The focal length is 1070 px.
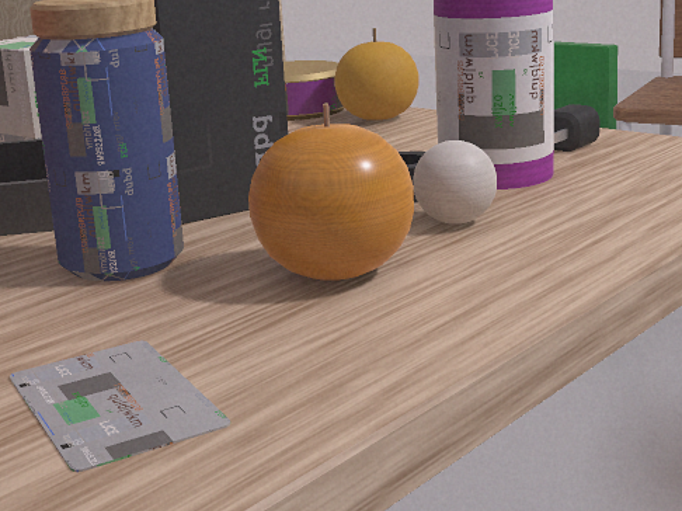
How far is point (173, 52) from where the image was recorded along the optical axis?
1.804 ft

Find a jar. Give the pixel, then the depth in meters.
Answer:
(107, 135), 0.471 meters

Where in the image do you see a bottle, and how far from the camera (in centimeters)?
(496, 44), 58.2 centimeters

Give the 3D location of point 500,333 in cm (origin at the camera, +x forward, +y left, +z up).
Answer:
(41.7, -6.2, -3.0)

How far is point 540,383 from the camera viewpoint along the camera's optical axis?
419mm

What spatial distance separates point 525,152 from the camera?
0.605 m

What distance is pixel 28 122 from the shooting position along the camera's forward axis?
74.2 cm

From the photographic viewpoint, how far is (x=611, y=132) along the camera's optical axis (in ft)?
2.389

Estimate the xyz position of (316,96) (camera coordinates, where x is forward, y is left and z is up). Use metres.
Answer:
(0.821, 0.019, 0.123)

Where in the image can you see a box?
(206, 30)

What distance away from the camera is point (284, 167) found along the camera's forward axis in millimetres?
453

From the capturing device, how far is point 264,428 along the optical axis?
13.94 inches

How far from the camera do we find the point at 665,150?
0.672 meters

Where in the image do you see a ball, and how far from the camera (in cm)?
[455,181], 52.7 cm
